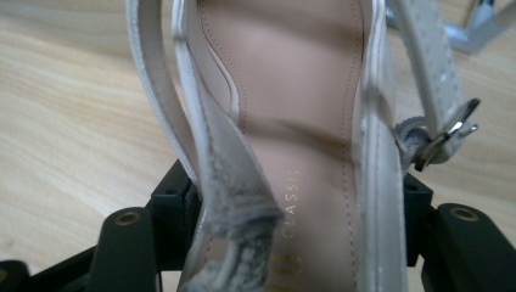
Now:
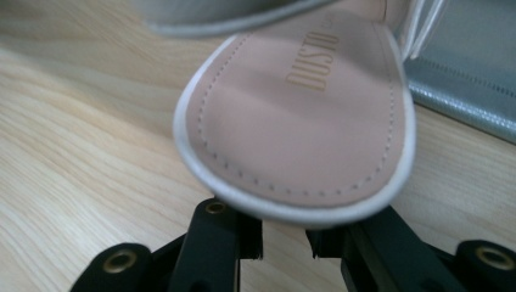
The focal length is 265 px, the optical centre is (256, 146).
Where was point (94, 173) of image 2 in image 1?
[59, 94]
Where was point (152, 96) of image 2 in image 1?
[91, 23]
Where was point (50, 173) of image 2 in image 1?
[22, 100]
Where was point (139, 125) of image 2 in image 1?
[86, 50]
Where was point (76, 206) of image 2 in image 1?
[52, 121]
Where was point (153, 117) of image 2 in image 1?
[97, 41]
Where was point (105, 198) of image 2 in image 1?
[74, 111]
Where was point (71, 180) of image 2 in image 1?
[42, 102]
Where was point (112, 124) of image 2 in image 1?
[63, 52]
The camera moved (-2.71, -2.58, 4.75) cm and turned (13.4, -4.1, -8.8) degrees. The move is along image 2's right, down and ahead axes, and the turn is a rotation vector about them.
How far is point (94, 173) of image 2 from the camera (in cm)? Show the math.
Same point in image 1: (59, 94)
Lens distortion: small
Corrected for the turn = (59, 94) rotated by (-13.4, 4.1, 8.8) degrees = (97, 132)
Parallax in y = 132 − 173 = -41 px
Pixels from centre = 132 − 146 = -14 px
Depth = (focal length × move down − pixels from centre × move ahead) ÷ parallax = (265 × (-2.58) − (-14) × 4.75) ÷ (-41) = (-683.7 − (-66.5)) ÷ (-41) = -617.2 ÷ (-41) = 15.1 cm
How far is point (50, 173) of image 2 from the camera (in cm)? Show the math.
Same point in image 1: (22, 100)
Lens distortion: small
Corrected for the turn = (22, 100) rotated by (-13.4, 4.1, 8.8) degrees = (63, 132)
Parallax in y = 132 − 173 = -41 px
Pixels from centre = 132 − 146 = -14 px
Depth = (focal length × move down − pixels from centre × move ahead) ÷ parallax = (265 × (-2.58) − (-14) × 4.75) ÷ (-41) = (-683.7 − (-66.5)) ÷ (-41) = -617.2 ÷ (-41) = 15.1 cm
